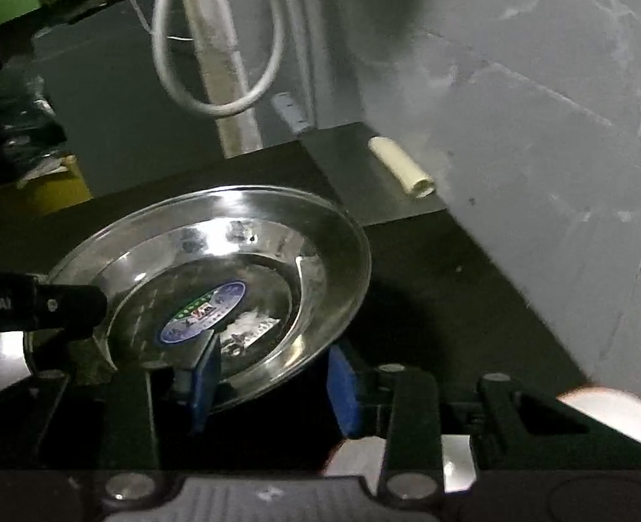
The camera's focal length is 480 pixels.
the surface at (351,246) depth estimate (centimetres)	19.0
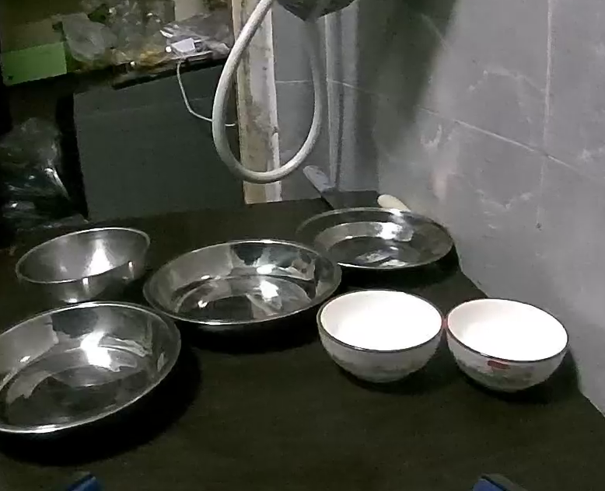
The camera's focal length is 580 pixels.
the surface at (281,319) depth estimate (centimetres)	43.1
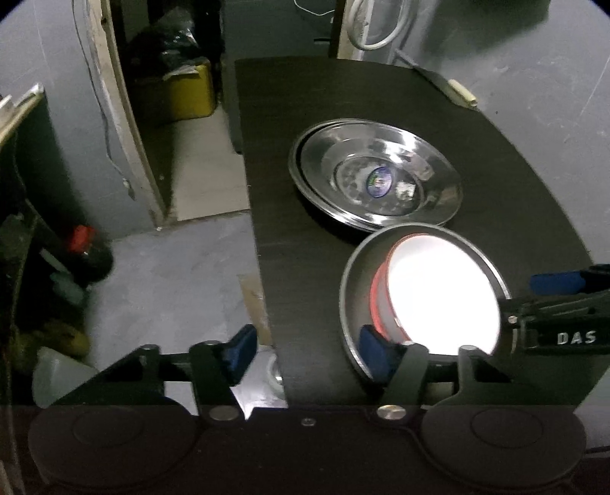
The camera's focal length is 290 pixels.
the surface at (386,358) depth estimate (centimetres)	9.9
